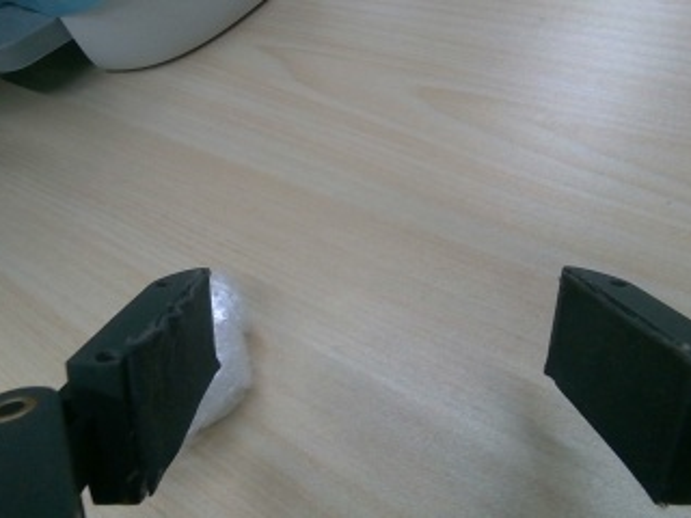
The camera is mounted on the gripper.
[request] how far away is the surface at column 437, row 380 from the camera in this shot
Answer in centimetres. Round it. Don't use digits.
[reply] thirteen centimetres
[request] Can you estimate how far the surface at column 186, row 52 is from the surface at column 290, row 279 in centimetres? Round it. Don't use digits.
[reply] fifteen centimetres
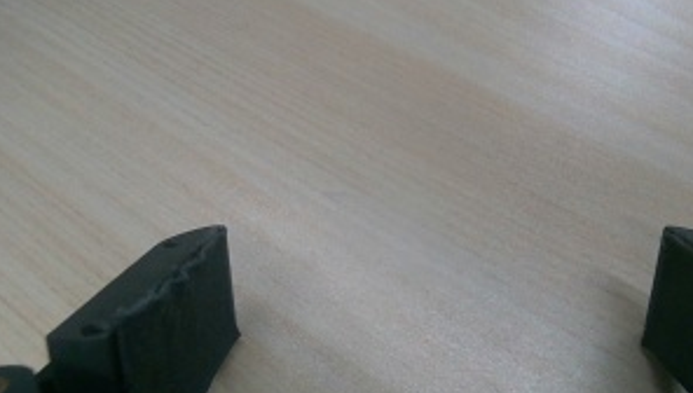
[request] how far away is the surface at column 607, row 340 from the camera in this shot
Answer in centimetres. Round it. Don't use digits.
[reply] ten centimetres
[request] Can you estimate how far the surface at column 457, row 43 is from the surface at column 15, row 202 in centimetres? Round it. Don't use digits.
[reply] twelve centimetres
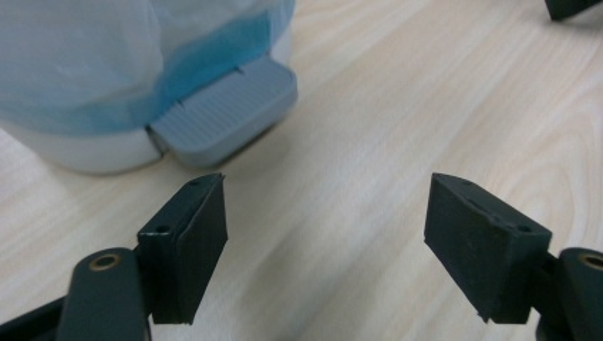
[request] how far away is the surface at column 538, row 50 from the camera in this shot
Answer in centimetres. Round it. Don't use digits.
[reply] twenty-one centimetres
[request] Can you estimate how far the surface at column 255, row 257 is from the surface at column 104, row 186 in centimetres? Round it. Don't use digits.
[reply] nine centimetres
